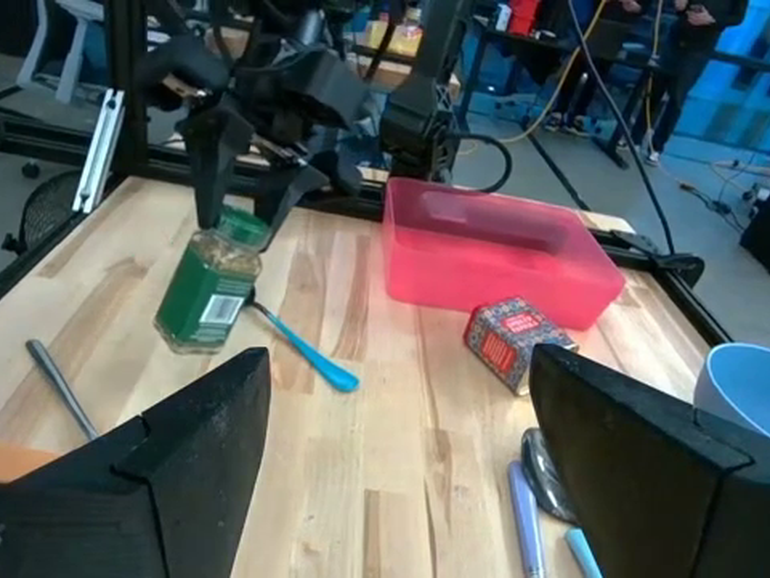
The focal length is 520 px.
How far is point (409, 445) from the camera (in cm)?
39.8
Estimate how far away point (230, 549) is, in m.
0.084
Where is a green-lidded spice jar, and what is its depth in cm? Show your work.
Position in the image: (222, 265)
Edge pixels: (177, 352), (247, 213)
Apparent size = sqrt((247 - 177)^2 + (352 - 213)^2) = 156 px
Physical size: about 10.6 cm
Distance from the camera = focal length * physical size / apparent size = 520 * 10.6 / 156 = 35.3 cm
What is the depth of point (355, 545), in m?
0.323
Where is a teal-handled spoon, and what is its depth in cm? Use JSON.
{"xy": [336, 374], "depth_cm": 43.9}
